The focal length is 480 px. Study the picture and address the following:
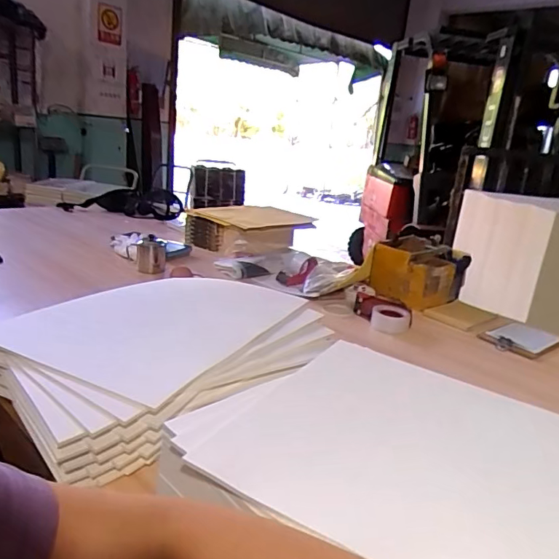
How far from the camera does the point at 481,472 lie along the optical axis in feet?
1.861

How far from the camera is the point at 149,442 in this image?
630 mm

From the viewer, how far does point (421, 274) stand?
1.357 meters

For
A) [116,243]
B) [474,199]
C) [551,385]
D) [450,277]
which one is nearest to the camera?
[551,385]

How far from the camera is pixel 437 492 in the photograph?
561 mm

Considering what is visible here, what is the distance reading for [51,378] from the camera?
2.184ft

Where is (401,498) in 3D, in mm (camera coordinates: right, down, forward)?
(144, 259, 565)

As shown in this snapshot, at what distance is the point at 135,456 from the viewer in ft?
2.045

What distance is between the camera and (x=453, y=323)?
4.205 ft

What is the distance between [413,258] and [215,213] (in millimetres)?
783

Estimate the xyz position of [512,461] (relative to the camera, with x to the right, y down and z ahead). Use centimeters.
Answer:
(27.7, 21.5, 56.7)

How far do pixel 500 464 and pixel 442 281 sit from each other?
83.6cm

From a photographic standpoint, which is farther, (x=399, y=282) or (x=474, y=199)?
(x=474, y=199)

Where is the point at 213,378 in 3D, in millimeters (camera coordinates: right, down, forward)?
(-100, 151, 726)

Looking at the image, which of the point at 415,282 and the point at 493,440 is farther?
the point at 415,282

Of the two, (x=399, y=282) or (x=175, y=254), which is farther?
(x=175, y=254)

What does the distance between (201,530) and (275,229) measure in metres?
1.521

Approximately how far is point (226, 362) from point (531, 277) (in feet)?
6.247

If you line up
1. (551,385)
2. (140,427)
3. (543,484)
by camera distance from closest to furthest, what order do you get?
(543,484) < (140,427) < (551,385)

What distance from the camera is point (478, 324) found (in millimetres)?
1297

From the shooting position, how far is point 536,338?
119.9 cm

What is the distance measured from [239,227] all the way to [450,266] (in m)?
0.700

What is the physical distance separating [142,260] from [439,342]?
896 millimetres
